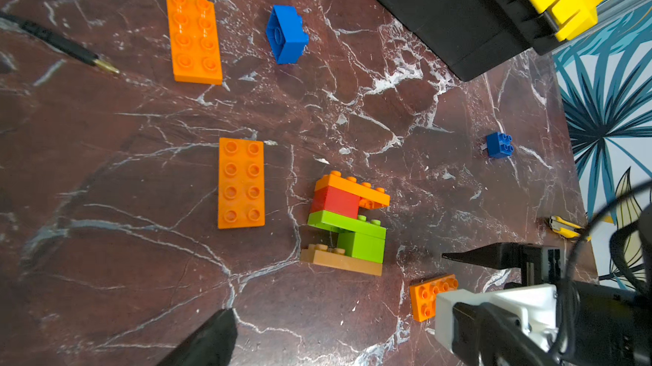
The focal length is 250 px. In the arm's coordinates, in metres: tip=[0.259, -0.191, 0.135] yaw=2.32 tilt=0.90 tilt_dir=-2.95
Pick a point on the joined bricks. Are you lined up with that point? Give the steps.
Joined bricks: at (349, 225)
Where the gripper would land if lowered vertically: (267, 282)
Offset right in the image ≈ 0.054 m
Offset up in the image ≈ 0.042 m
Image right, in the arm's axes = (cos(yaw), sin(yaw)) = (cos(2.32), sin(2.32)) = (-0.681, 0.732)
Image up, in the arm's axes = (-sin(yaw), cos(yaw)) = (-0.732, -0.681)
Move = offset right · image right + offset up · image up = 0.054 · (-0.681, 0.732) + 0.042 · (-0.732, -0.681) = (-0.068, 0.011) m
Goal = tip + move = (0.259, -0.191) + (-0.068, 0.011) = (0.191, -0.180) m
Distance to move = √((-0.068)² + 0.011²) = 0.069 m
Lined up (within 0.02 m)? 0.069 ≥ 0.02, so no
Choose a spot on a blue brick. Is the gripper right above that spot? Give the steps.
Blue brick: at (286, 34)
Where the gripper would land if lowered vertically: (267, 282)
Offset right in the image ≈ -0.010 m, ignoring height (the point only appears right of the landing spot because of the viewpoint)
Offset up in the image ≈ 0.188 m
Image right, in the arm's axes = (cos(yaw), sin(yaw)) = (cos(2.32), sin(2.32)) = (-0.681, 0.732)
Image up, in the arm's axes = (-sin(yaw), cos(yaw)) = (-0.732, -0.681)
Move = offset right · image right + offset up · image up = -0.010 · (-0.681, 0.732) + 0.188 · (-0.732, -0.681) = (-0.131, -0.135) m
Goal = tip + move = (0.259, -0.191) + (-0.131, -0.135) = (0.128, -0.326) m
Distance to move = √((-0.131)² + (-0.135)²) = 0.188 m
Lined up (within 0.02 m)? 0.188 ≥ 0.02, so no
